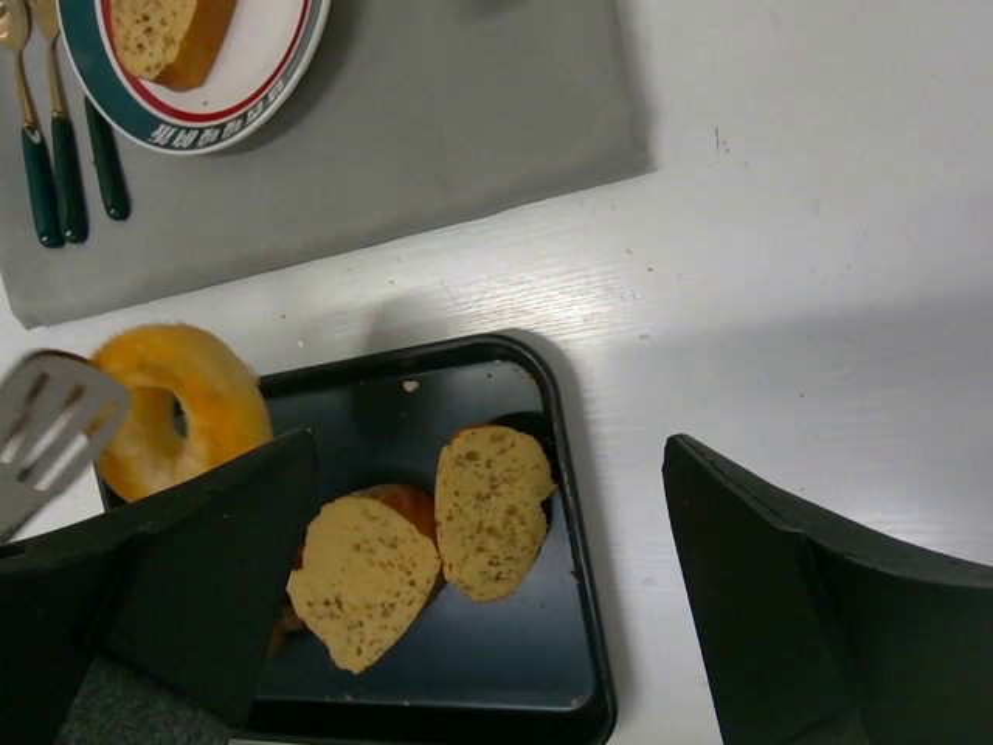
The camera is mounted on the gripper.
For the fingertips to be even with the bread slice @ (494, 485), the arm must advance 8cm.
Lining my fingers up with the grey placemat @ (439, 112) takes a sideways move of 3cm left.
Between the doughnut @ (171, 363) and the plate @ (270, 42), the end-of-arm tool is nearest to the doughnut.
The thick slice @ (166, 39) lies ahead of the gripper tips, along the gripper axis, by 28cm.
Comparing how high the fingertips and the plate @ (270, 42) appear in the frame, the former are lower.
